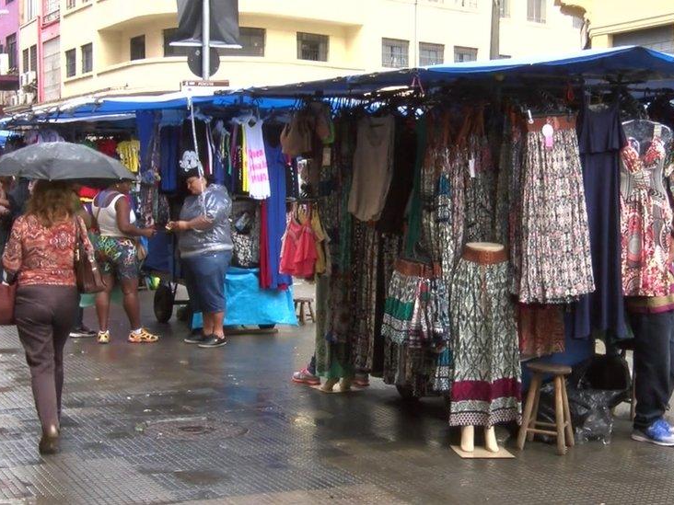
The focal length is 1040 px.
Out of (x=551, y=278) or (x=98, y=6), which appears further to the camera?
(x=98, y=6)

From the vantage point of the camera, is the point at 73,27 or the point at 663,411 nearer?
the point at 663,411

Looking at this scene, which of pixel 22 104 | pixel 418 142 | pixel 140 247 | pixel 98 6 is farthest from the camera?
pixel 22 104

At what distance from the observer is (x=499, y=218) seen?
22.1ft

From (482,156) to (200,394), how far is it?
2.99 meters

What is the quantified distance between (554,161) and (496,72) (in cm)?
65

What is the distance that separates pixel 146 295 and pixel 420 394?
25.3 feet

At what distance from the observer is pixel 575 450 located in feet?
22.3

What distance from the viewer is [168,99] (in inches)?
412

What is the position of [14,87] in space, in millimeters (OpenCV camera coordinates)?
(-14632, -7475, 46946)

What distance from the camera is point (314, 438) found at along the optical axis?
690 cm

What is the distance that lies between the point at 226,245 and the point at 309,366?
2.19m

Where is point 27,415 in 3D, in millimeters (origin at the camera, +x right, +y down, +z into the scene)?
(-2196, 1156, 7342)

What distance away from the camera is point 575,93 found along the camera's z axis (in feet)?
22.0

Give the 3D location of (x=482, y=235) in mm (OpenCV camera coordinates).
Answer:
(936, -107, 6778)

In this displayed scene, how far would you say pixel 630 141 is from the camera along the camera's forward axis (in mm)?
6599

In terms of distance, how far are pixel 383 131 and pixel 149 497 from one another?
320cm

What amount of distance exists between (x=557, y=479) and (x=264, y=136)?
5755mm

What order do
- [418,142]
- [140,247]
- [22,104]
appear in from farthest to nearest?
[22,104], [140,247], [418,142]

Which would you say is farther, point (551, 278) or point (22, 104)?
point (22, 104)

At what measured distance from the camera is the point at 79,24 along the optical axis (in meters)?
39.3

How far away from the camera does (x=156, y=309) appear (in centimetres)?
1200

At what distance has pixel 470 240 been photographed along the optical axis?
6764mm
